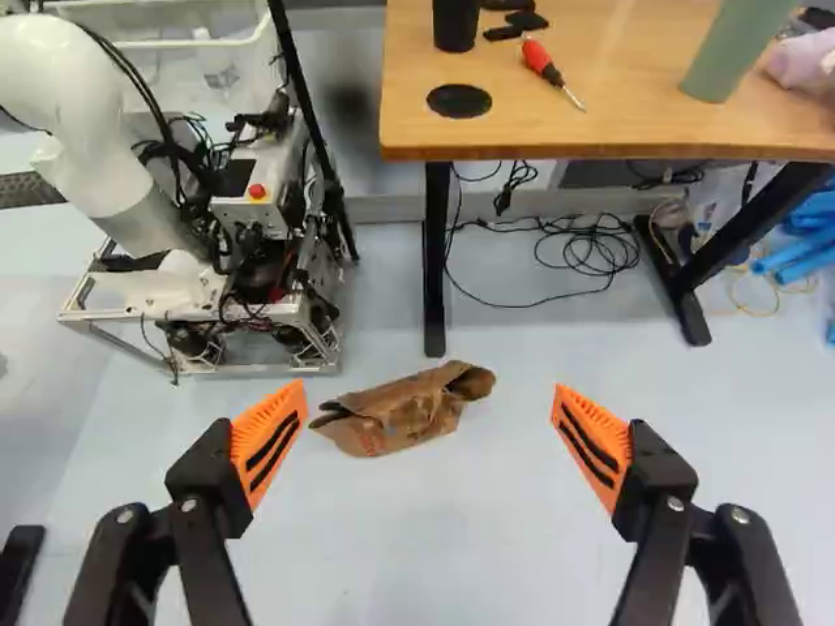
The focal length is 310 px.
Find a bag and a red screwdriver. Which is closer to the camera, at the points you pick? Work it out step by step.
Bag: pixel (407, 412), depth: about 67.9 cm
Red screwdriver: pixel (538, 59), depth: about 47.7 cm
Depths: 47.7 < 67.9
Closer: red screwdriver
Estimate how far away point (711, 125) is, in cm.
42.9
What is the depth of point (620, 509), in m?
0.118
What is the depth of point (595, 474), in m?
0.137
